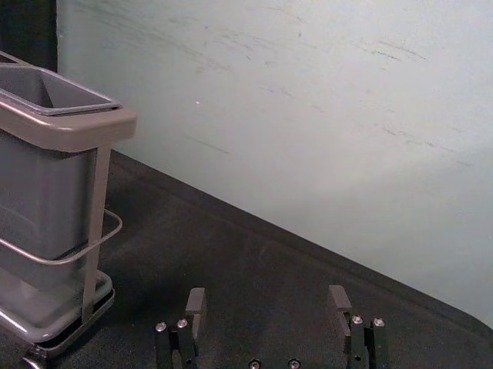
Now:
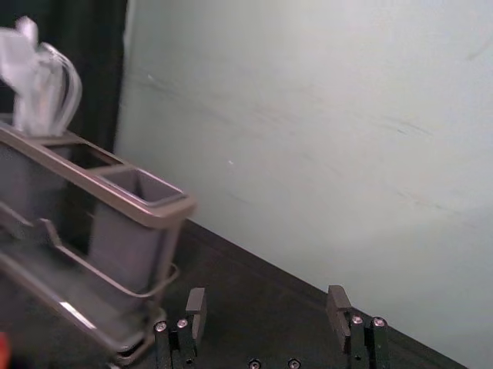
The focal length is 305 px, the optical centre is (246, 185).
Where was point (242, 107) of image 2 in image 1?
[207, 33]
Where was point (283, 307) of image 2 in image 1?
[266, 261]
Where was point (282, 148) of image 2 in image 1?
[256, 83]
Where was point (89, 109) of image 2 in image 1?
[16, 38]
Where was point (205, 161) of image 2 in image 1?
[167, 102]
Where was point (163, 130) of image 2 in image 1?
[115, 65]
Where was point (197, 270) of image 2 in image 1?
[158, 224]
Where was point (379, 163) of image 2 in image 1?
[367, 96]
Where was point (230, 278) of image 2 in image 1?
[200, 231]
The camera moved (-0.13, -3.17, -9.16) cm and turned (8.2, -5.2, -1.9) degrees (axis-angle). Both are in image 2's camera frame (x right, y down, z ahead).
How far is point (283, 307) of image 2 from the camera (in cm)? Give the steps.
In image 1: (266, 261)
Lens distortion: small
Corrected for the turn = (266, 261) rotated by (-8.2, 5.2, 1.9) degrees = (292, 312)
Shift in x = 292 - 283 = 9 px, too small to triangulate
Depth ≈ 42.5 cm
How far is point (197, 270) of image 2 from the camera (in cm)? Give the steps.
In image 1: (158, 224)
Lens distortion: small
Corrected for the turn = (158, 224) rotated by (-8.2, 5.2, 1.9) degrees = (183, 266)
Shift in x = 183 - 197 = -14 px
Pixels from centre = 183 - 246 = -63 px
Depth = (focal length · move right - pixels from centre · move ahead) / shift = (305 · (-0.13) - (-63) · (-9.16)) / (-14) = (-39.65 - 577.08) / (-14) = -616.73 / (-14) = 44.1 cm
